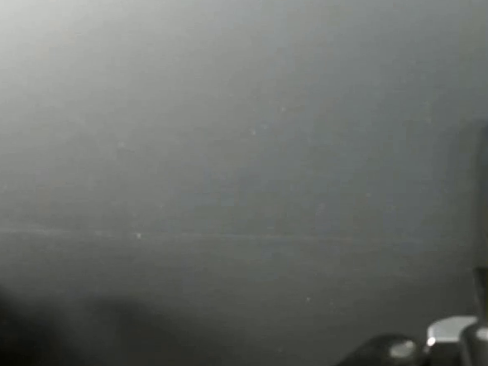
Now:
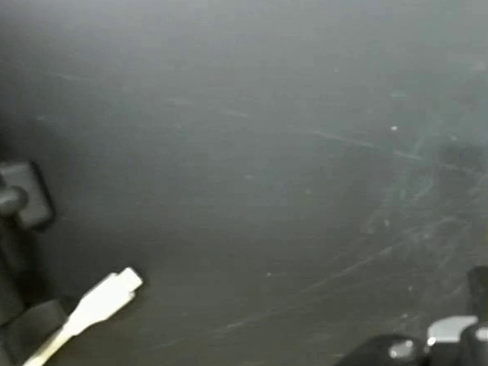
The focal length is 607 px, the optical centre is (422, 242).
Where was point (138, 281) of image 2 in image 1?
out of view
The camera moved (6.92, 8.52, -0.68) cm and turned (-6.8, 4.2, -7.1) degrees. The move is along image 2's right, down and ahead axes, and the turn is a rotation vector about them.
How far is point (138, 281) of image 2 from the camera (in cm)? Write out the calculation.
In image 1: out of view, so can't triangulate
Depth by eye ≈ 23.1 cm
